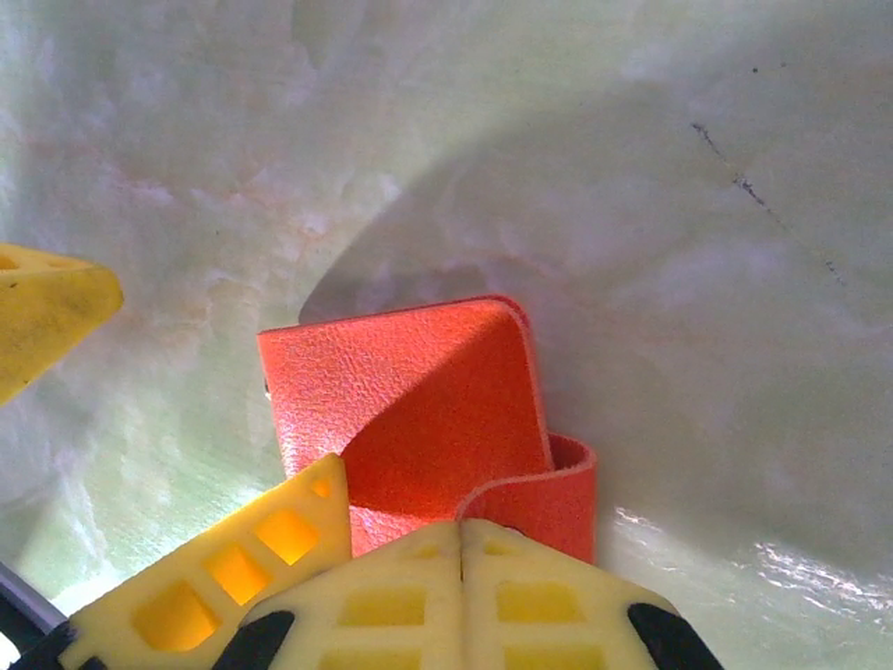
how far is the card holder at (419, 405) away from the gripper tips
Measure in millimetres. 32
